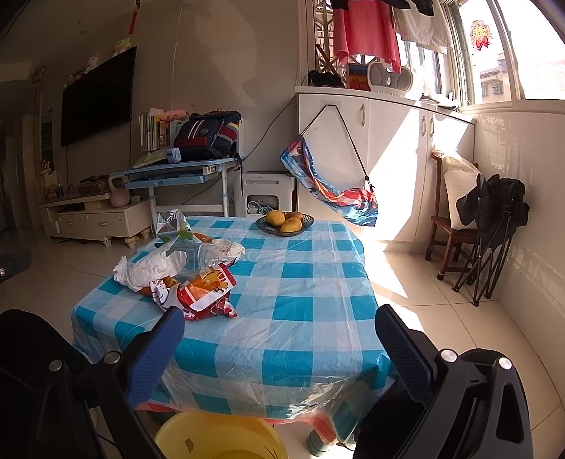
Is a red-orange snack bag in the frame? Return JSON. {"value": true}
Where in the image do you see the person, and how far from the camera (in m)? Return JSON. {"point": null, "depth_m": null}
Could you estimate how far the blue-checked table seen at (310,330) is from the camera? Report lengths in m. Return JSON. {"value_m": 0.27}
